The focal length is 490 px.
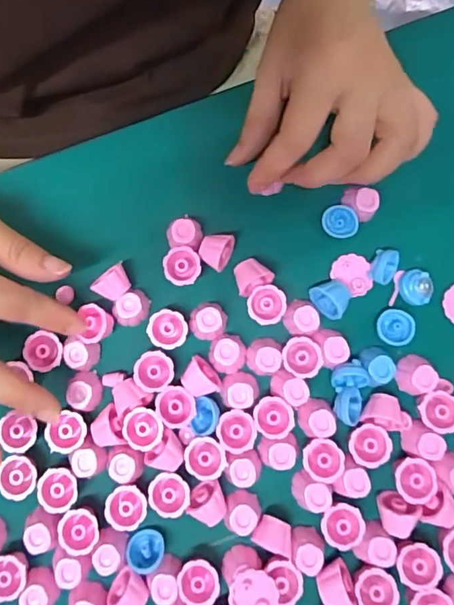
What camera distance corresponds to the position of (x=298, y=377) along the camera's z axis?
0.268 meters

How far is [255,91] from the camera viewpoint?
0.845ft

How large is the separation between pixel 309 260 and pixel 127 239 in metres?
0.105

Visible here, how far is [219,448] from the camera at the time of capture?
26.4cm

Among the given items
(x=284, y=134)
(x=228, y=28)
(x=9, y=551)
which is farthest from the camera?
(x=228, y=28)

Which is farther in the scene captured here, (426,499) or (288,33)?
(426,499)

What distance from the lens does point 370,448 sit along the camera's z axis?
0.269m

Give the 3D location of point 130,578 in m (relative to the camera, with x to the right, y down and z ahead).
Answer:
(-0.049, 0.132, 0.256)

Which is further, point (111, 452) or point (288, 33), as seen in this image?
point (111, 452)

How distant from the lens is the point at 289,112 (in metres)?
0.234

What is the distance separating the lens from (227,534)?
0.275 metres

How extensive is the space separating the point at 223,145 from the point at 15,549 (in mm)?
245

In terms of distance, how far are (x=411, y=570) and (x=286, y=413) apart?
0.303ft

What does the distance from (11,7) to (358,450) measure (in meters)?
0.278

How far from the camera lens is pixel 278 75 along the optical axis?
24.9 centimetres

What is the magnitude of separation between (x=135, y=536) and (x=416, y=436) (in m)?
0.153

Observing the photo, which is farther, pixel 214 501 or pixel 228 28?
pixel 228 28

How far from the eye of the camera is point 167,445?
25.8 cm

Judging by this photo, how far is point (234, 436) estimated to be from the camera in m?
0.262

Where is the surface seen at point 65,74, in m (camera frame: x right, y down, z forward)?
(-0.102, -0.144, 0.284)

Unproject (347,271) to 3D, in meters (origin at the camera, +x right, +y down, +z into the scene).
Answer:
(0.067, -0.019, 0.283)

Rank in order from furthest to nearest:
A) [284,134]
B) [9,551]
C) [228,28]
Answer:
[228,28] → [9,551] → [284,134]

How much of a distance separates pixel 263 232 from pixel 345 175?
0.056 metres
